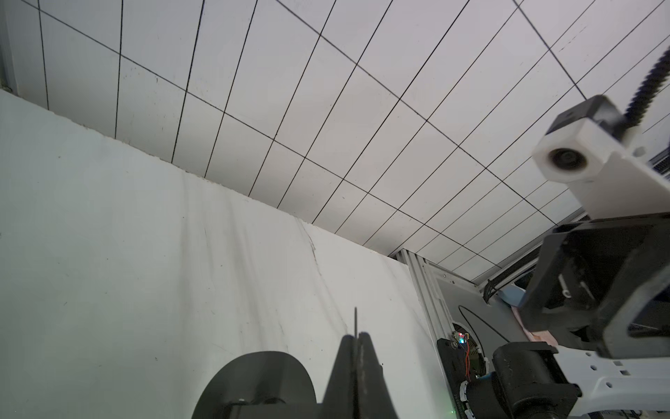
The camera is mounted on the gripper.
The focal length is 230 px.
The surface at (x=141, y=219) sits 0.282 m from the camera.
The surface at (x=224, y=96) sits 0.349 m from the camera.
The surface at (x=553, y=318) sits 0.161 m from the camera.
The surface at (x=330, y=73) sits 0.342 m from the camera.
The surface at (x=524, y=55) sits 0.345 m from the camera.
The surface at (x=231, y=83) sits 0.340 m from the camera.
